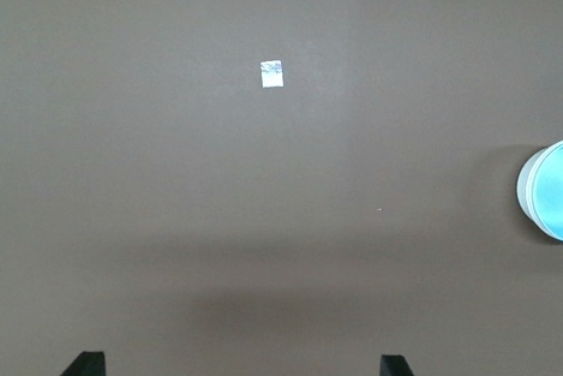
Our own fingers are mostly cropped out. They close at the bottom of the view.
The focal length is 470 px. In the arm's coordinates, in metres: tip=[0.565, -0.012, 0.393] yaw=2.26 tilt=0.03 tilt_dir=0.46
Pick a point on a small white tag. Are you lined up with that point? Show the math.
Small white tag: pixel (271, 69)
Where the gripper would land: (267, 200)
Gap right in the picture ≈ 0.009 m
Gap up in the picture ≈ 0.156 m
Picture right, in the arm's axes = (cos(yaw), sin(yaw)) = (cos(2.26), sin(2.26)) = (-0.636, 0.772)
Picture up, in the arm's axes = (-sin(yaw), cos(yaw)) = (-0.772, -0.636)
Move = gap right × picture right + gap up × picture up = 0.009 × (-0.636, 0.772) + 0.156 × (-0.772, -0.636) = (-0.126, -0.092) m
Target = tip + move = (0.565, -0.012) + (-0.126, -0.092) = (0.439, -0.104) m
Distance to move = √((-0.126)² + (-0.092)²) = 0.156 m
Lined up (within 0.02 m)? 0.156 ≥ 0.02, so no
